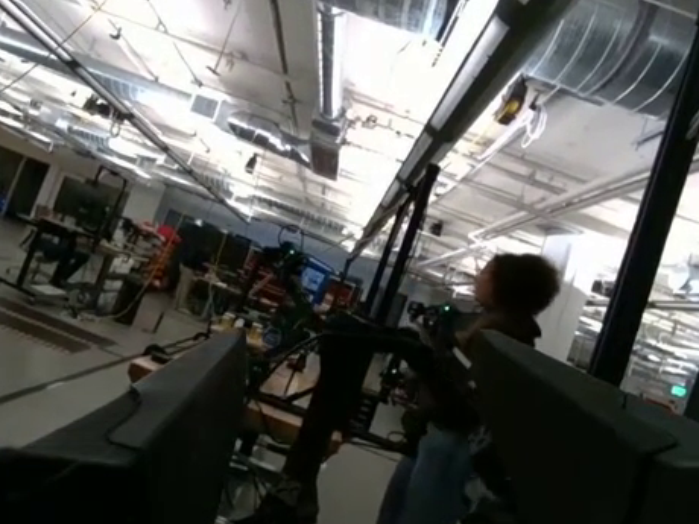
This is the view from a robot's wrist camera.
Prompt: Give the range difference of the point at (201, 211) relative to the point at (575, 257). Use a full sentence.
Response: Taking the point at (575, 257) as the reference, the point at (201, 211) is farther away by 3.3 feet.

Prompt: Depth reading at the point at (521, 26)? Use a full sentence.
Response: From where the picture was taken, the point at (521, 26) is about 5.5 feet away.

Prompt: Which is more close to camera, the point at (136, 328) or the point at (594, 400)? Use a full sentence.
Response: Between the point at (136, 328) and the point at (594, 400), the lens is nearest to the point at (594, 400).

Prompt: Which is the closer of the two, the point at (175, 46) or the point at (167, 281)? Use a full sentence.
Response: Between the point at (175, 46) and the point at (167, 281), the lens is nearest to the point at (175, 46).

Prompt: How much distance lies between the point at (201, 211) and the point at (575, 257), point to point? Use a full sentence.
Response: The straight-line distance between the point at (201, 211) and the point at (575, 257) is 13.3 feet.

